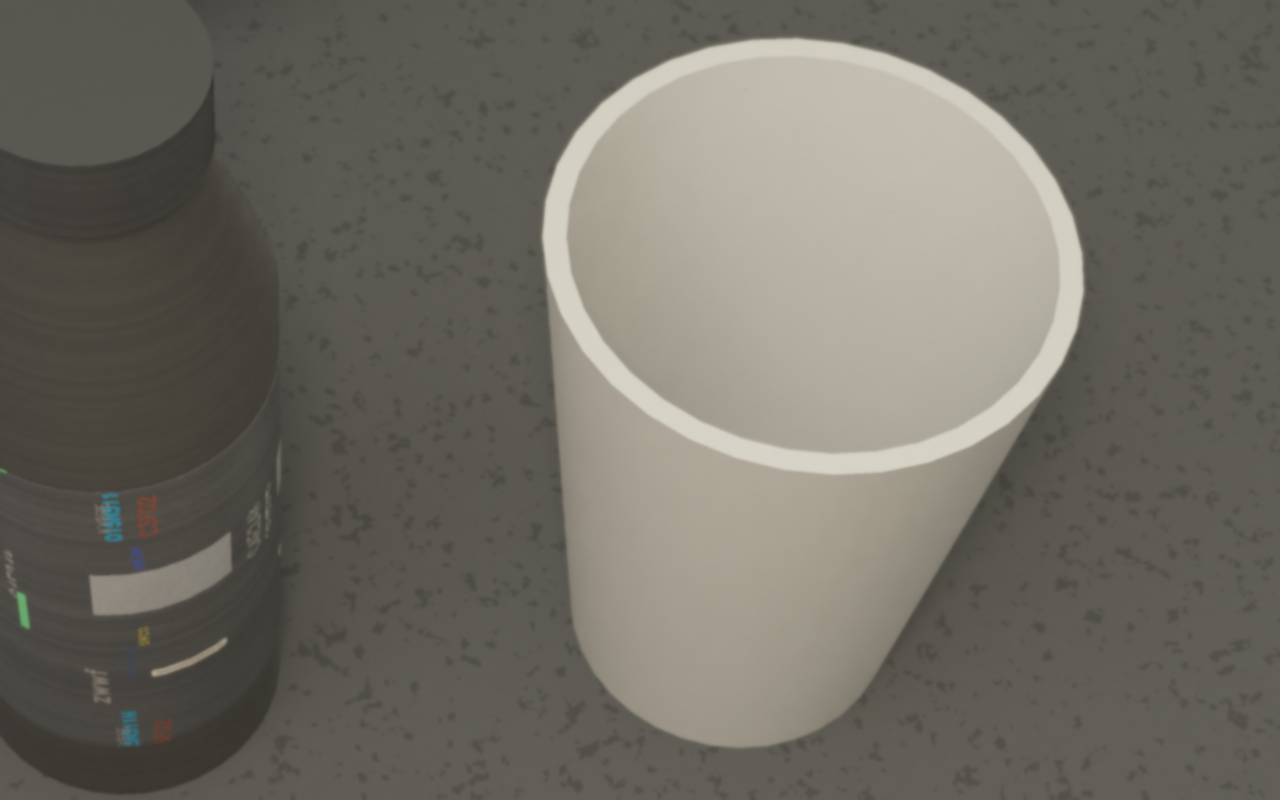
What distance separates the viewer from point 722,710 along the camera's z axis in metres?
0.448

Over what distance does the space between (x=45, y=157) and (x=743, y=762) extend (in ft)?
0.548

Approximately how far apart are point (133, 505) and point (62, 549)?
0.014m

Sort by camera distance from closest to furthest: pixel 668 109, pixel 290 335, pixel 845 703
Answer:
pixel 668 109 < pixel 845 703 < pixel 290 335

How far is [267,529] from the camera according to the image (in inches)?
16.32

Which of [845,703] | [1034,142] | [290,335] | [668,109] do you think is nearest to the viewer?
[668,109]

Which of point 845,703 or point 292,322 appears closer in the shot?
point 845,703

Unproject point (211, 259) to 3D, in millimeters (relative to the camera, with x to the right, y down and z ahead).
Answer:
(-51, -17, 364)

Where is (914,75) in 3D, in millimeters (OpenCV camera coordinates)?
(37, -44, 417)

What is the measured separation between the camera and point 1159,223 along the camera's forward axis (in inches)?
20.71

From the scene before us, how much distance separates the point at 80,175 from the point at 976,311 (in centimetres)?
14.2

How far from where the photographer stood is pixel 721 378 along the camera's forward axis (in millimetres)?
466

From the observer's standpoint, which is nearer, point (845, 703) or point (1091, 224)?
point (845, 703)

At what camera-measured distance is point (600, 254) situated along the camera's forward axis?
1.390ft

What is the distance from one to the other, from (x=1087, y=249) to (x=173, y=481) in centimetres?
19.7

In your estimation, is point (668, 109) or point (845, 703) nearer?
point (668, 109)

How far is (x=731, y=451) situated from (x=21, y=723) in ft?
0.401

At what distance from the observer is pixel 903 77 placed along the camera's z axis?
0.417 metres

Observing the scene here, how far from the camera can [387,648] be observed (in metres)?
0.465

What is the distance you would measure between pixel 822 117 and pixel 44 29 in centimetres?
12.1

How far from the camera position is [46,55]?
1.136ft

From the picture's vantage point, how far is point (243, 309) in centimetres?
37.2

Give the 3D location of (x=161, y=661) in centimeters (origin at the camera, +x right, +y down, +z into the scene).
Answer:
(-6.5, 3.6, 41.7)
